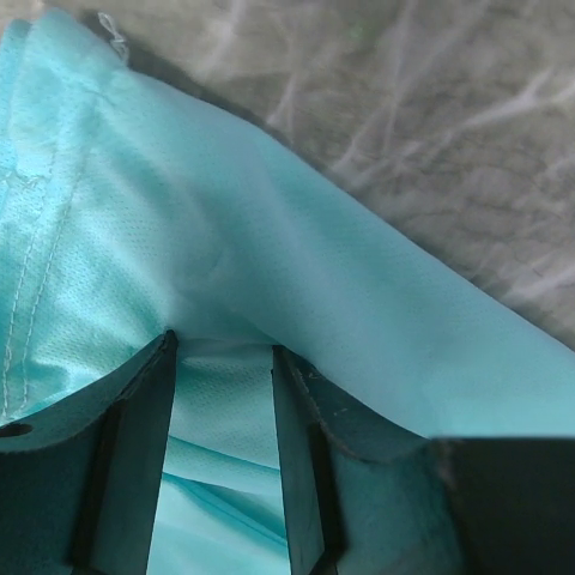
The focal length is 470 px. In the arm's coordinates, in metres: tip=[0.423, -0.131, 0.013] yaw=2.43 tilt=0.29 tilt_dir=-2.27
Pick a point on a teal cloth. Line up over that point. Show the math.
Teal cloth: at (132, 212)
Where the gripper would land: (222, 346)
Error right in the picture ≈ -0.024 m
Error up in the picture ≈ 0.046 m
Picture right, in the arm's axes = (cos(yaw), sin(yaw)) = (cos(2.43), sin(2.43)) = (-0.757, 0.653)
Picture up, in the arm's axes = (-sin(yaw), cos(yaw)) = (-0.653, -0.757)
Move = error right × picture right + error up × picture up = -0.024 × (-0.757, 0.653) + 0.046 × (-0.653, -0.757) = (-0.012, -0.050) m
Goal = tip + move = (0.423, -0.131) + (-0.012, -0.050) = (0.411, -0.181) m
Length of the move = √((-0.012)² + (-0.050)²) = 0.051 m
Lined up to begin with (within 0.02 m)? 0.051 ≥ 0.02, so no
